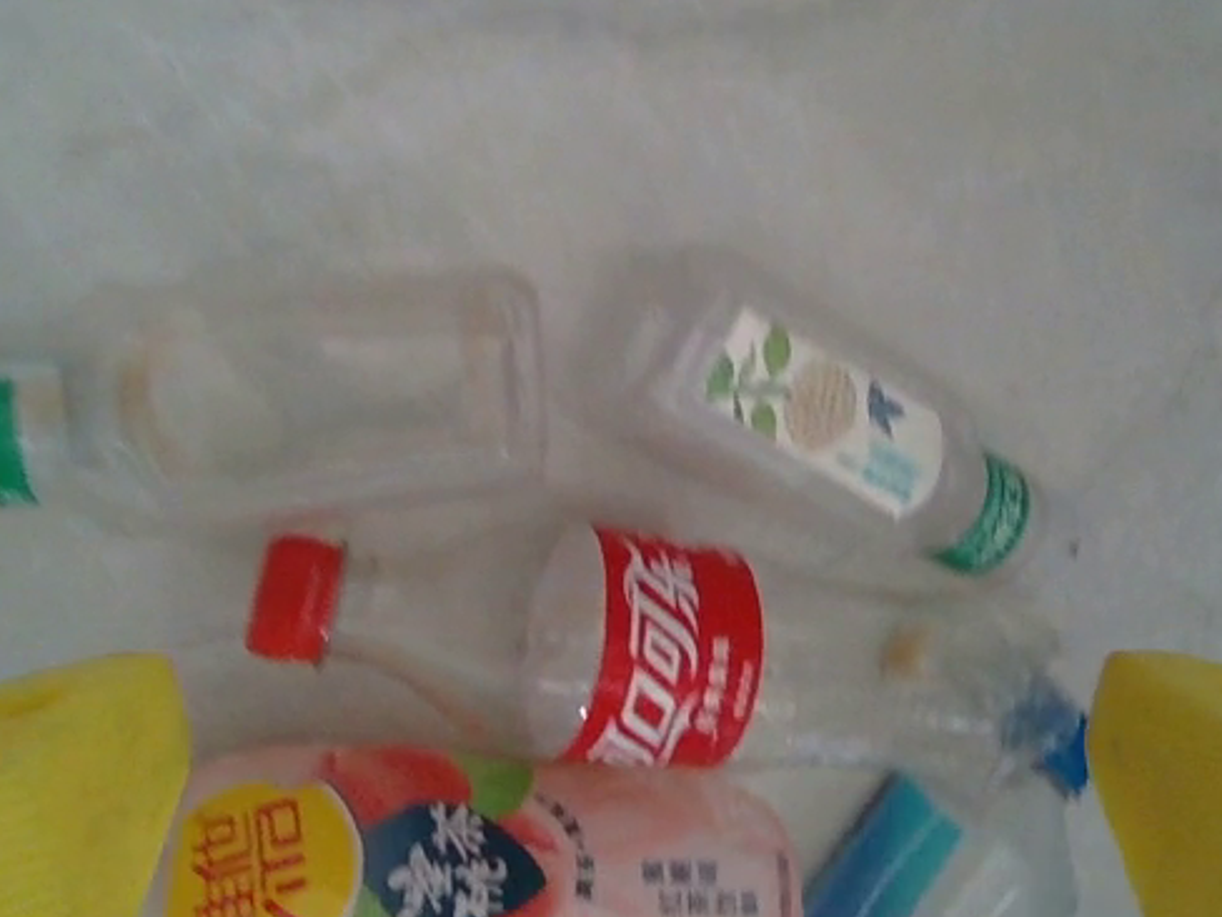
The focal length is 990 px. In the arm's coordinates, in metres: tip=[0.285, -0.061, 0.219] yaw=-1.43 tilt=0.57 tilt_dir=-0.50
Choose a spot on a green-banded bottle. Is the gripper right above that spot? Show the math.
Green-banded bottle: at (221, 392)
Going straight down, the gripper lands at: (384, 453)
Error right in the picture ≈ -0.043 m
Error up in the picture ≈ 0.019 m
Picture right, in the arm's axes = (cos(yaw), sin(yaw)) = (cos(-1.43), sin(-1.43)) = (0.140, -0.990)
Picture up, in the arm's axes = (-sin(yaw), cos(yaw)) = (0.990, 0.140)
Move = error right · picture right + error up · picture up = -0.043 · (0.140, -0.990) + 0.019 · (0.990, 0.140) = (0.013, 0.045) m
New position = tip + move = (0.285, -0.061) + (0.013, 0.045) = (0.298, -0.016) m
Length of the move = √(0.013² + 0.045²) = 0.047 m
Lined up (within 0.02 m)? 0.047 ≥ 0.02, so no
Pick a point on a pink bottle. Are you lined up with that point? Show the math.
Pink bottle: at (497, 853)
Going straight down, the gripper lands at: (384, 453)
Error right in the picture ≈ 0.021 m
Error up in the picture ≈ -0.096 m
Picture right, in the arm's axes = (cos(yaw), sin(yaw)) = (cos(-1.43), sin(-1.43)) = (0.140, -0.990)
Picture up, in the arm's axes = (-sin(yaw), cos(yaw)) = (0.990, 0.140)
Move = error right · picture right + error up · picture up = 0.021 · (0.140, -0.990) + (-0.096) · (0.990, 0.140) = (-0.092, -0.034) m
New position = tip + move = (0.285, -0.061) + (-0.092, -0.034) = (0.193, -0.095) m
Length of the move = √((-0.092)² + (-0.034)²) = 0.098 m
Lined up (within 0.02 m)? 0.098 ≥ 0.02, so no
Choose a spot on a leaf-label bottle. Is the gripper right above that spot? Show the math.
Leaf-label bottle: at (807, 404)
Going straight down, the gripper lands at: (384, 453)
Error right in the picture ≈ 0.101 m
Error up in the picture ≈ 0.015 m
Picture right, in the arm's axes = (cos(yaw), sin(yaw)) = (cos(-1.43), sin(-1.43)) = (0.140, -0.990)
Picture up, in the arm's axes = (-sin(yaw), cos(yaw)) = (0.990, 0.140)
Move = error right · picture right + error up · picture up = 0.101 · (0.140, -0.990) + 0.015 · (0.990, 0.140) = (0.029, -0.098) m
New position = tip + move = (0.285, -0.061) + (0.029, -0.098) = (0.314, -0.159) m
Length of the move = √(0.029² + (-0.098)²) = 0.102 m
Lined up (within 0.02 m)? 0.102 ≥ 0.02, so no
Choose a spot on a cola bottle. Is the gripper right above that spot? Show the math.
Cola bottle: at (644, 645)
Going straight down, the gripper lands at: (384, 453)
Error right in the picture ≈ 0.055 m
Error up in the picture ≈ -0.043 m
Picture right, in the arm's axes = (cos(yaw), sin(yaw)) = (cos(-1.43), sin(-1.43)) = (0.140, -0.990)
Picture up, in the arm's axes = (-sin(yaw), cos(yaw)) = (0.990, 0.140)
Move = error right · picture right + error up · picture up = 0.055 · (0.140, -0.990) + (-0.043) · (0.990, 0.140) = (-0.035, -0.060) m
New position = tip + move = (0.285, -0.061) + (-0.035, -0.060) = (0.250, -0.121) m
Length of the move = √((-0.035)² + (-0.060)²) = 0.069 m
Lined up (within 0.02 m)? 0.069 ≥ 0.02, so no
